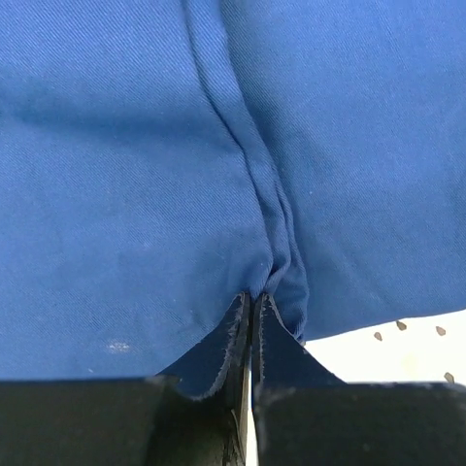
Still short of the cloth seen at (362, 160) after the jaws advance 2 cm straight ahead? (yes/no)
Yes.
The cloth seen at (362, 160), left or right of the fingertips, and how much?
It's 1.6 in right.
